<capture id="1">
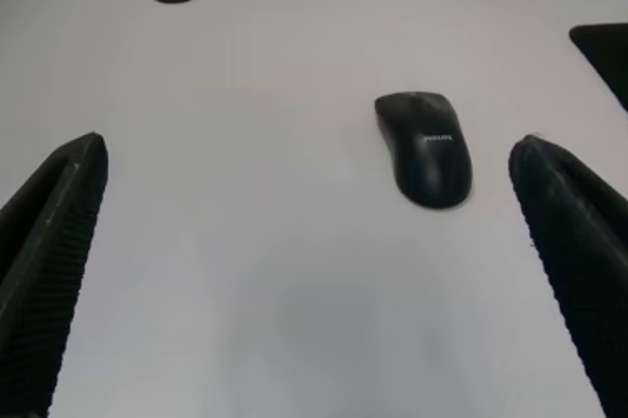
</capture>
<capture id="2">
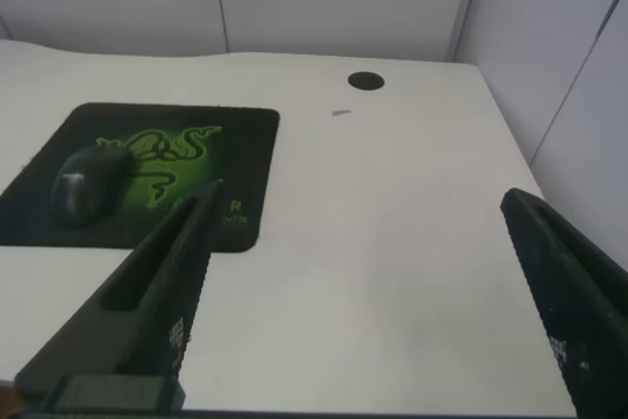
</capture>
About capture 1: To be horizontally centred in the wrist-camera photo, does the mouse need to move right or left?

left

